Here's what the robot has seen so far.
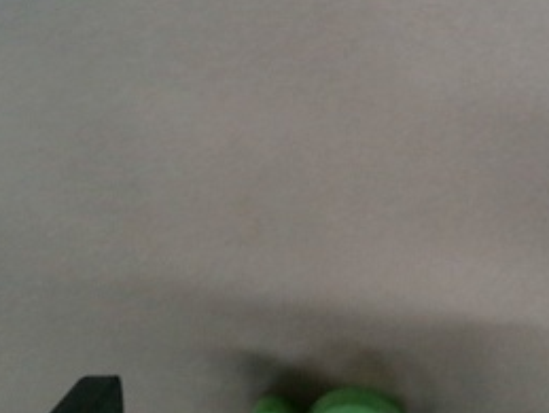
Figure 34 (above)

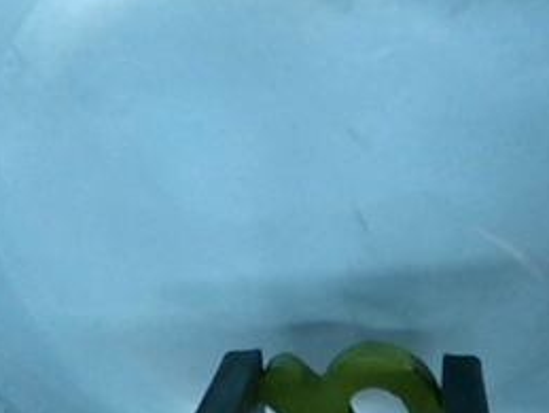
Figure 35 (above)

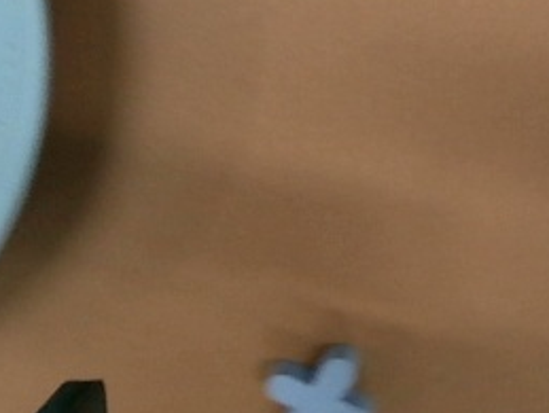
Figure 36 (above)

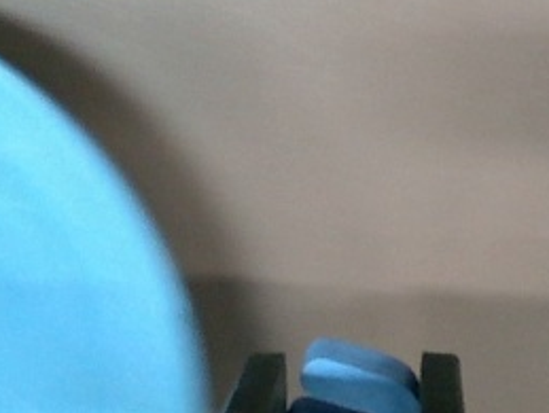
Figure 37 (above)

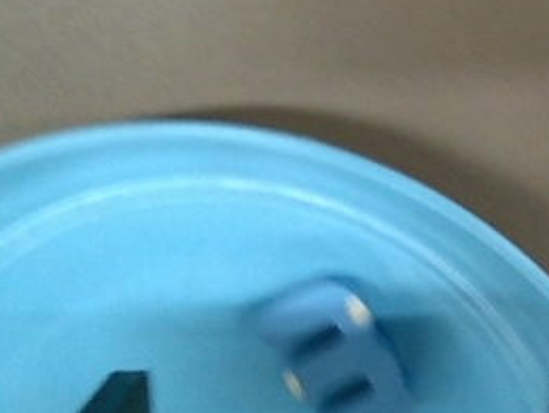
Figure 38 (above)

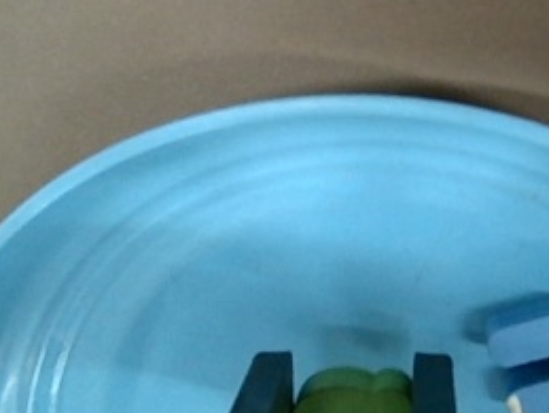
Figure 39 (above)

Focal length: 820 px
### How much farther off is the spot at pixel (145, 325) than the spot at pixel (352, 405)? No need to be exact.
0.04 metres

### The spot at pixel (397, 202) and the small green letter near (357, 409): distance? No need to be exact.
0.04 metres

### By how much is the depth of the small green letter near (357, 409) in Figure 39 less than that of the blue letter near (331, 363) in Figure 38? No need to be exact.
0.04 metres

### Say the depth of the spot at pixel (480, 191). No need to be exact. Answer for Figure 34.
0.16 metres

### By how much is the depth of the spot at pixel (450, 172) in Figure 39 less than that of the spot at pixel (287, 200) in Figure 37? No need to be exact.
0.06 metres

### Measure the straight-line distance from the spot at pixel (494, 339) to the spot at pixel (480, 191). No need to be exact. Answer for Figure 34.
0.03 metres

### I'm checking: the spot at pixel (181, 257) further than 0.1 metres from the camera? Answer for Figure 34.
yep

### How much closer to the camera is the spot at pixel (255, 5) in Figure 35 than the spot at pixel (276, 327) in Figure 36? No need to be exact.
0.08 metres

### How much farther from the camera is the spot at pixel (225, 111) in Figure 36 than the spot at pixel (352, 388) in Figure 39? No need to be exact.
0.06 metres

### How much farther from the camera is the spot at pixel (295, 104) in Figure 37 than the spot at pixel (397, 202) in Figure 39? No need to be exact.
0.04 metres

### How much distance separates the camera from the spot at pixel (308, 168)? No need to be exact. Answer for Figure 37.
0.21 metres

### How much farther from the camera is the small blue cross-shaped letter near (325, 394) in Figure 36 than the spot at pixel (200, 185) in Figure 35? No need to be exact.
0.06 metres

